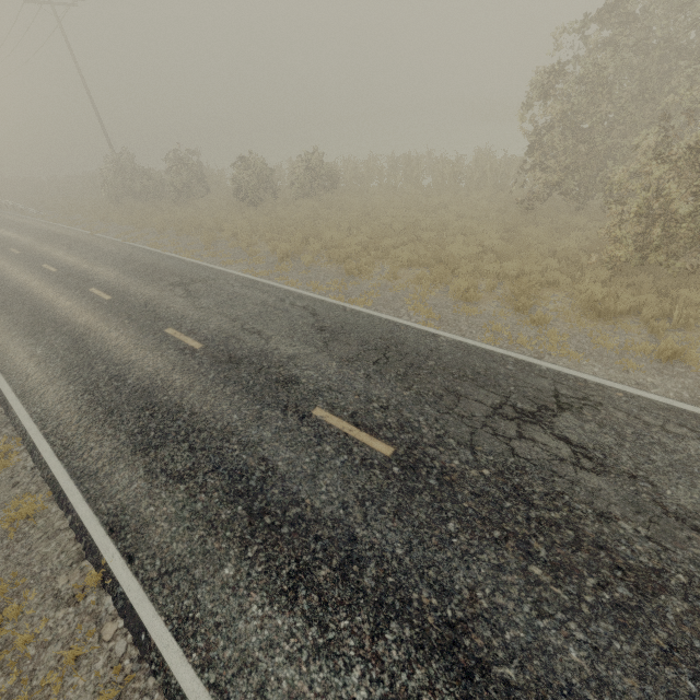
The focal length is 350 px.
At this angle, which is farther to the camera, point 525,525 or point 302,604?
point 525,525

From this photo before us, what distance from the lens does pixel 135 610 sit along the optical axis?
445 cm

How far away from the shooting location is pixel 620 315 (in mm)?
8438

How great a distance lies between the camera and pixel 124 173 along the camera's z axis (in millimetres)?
26578

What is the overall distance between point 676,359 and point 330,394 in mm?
6955

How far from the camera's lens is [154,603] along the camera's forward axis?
14.6 feet

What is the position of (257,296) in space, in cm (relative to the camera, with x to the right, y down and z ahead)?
(-293, -168, 1110)

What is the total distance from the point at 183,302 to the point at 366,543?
31.6 ft

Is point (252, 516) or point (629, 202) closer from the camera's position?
point (252, 516)

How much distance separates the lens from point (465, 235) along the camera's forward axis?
13.9m

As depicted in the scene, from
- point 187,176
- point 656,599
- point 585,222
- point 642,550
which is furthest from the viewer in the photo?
point 187,176

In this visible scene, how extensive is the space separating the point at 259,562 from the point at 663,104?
15426 mm

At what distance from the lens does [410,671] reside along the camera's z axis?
3.61 metres

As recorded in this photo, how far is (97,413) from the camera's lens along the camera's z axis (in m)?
7.47

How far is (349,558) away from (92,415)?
6.36m

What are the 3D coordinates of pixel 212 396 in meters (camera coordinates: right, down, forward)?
(-2.90, 0.98, 7.39)

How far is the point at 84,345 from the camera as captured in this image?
9859mm

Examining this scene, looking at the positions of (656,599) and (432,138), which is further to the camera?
(432,138)

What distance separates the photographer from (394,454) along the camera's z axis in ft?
18.6

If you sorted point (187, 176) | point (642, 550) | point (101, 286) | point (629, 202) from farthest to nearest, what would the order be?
point (187, 176) → point (101, 286) → point (629, 202) → point (642, 550)

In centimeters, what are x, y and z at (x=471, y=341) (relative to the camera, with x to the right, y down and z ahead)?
(280, -19, 803)

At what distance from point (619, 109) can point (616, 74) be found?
4.41ft

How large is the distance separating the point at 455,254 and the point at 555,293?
11.3 feet
